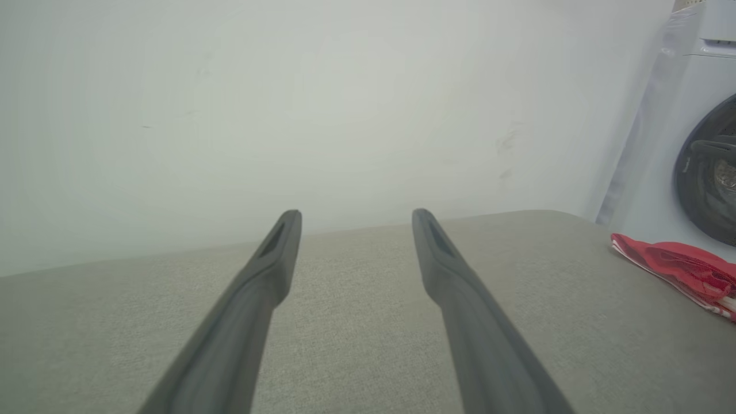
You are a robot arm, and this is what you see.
| estimated depth of the surface at column 528, row 192 (cm) | 89.1 |
| real distance the garment at column 678, row 267 to the surface at column 295, row 162 (cm) | 66.2 |
| further back: the surface at column 213, row 108 or the garment at column 678, row 267 | surface at column 213, row 108 |
| sensor-to-surface at column 226, row 77 distance (cm) | 50.6 |
| the surface at column 295, row 162 camera range (cm) | 60.8 |
